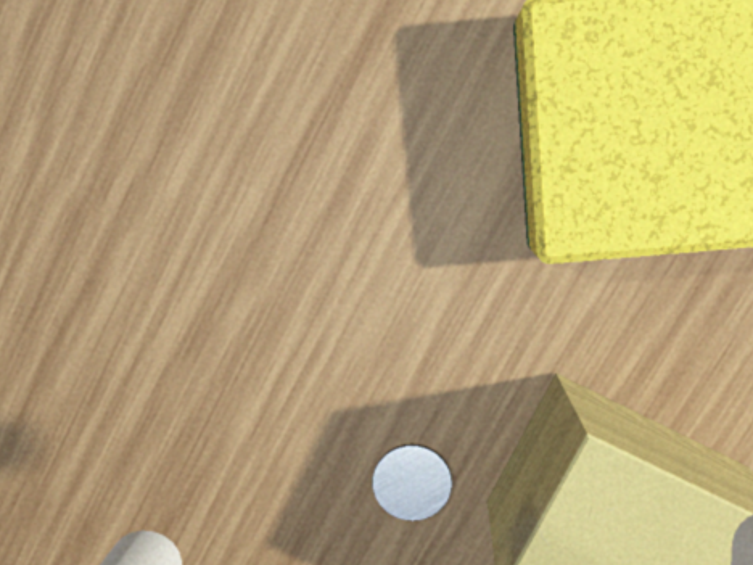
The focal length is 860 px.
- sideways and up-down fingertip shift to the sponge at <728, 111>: Right 6 centimeters, then up 6 centimeters.
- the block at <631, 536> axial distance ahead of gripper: 7 centimeters.
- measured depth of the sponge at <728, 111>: 19 centimeters.
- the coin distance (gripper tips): 13 centimeters.
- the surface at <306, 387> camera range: 24 centimeters.
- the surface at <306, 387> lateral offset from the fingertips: Left 4 centimeters.
